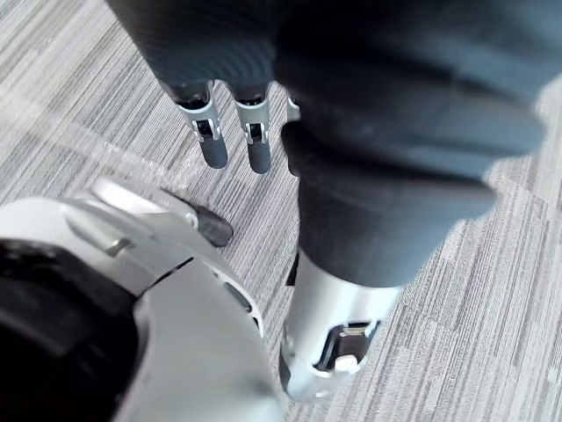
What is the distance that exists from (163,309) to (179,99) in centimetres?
12.3

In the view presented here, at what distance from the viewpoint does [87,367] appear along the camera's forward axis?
0.125m

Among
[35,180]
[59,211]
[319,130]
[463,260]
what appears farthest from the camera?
[463,260]

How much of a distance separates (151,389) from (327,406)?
0.561 metres

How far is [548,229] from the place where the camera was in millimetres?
785

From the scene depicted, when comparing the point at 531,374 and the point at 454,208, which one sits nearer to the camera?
the point at 454,208

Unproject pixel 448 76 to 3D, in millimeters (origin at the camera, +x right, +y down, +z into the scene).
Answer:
(31, -27, 51)

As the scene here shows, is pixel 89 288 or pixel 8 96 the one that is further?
pixel 8 96

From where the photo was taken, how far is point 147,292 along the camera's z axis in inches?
6.73

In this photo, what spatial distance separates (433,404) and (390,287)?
2.423ft

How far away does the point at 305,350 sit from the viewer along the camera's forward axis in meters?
0.112

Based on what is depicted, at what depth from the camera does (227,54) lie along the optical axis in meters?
0.066

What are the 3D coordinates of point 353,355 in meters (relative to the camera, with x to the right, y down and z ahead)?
(0.032, 0.069, 0.133)

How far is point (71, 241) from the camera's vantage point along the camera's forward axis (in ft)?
0.574

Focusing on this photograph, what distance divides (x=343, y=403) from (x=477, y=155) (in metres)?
0.661

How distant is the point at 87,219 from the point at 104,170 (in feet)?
1.332

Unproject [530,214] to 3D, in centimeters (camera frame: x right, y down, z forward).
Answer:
(70.5, -1.2, 77.4)

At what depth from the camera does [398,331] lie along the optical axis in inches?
24.64

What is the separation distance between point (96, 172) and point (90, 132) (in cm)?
8.3

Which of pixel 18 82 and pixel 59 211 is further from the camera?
pixel 18 82

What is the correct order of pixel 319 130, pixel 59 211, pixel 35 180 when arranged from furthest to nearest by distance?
pixel 35 180 > pixel 59 211 > pixel 319 130

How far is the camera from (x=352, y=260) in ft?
0.270

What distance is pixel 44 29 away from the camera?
20.98 inches
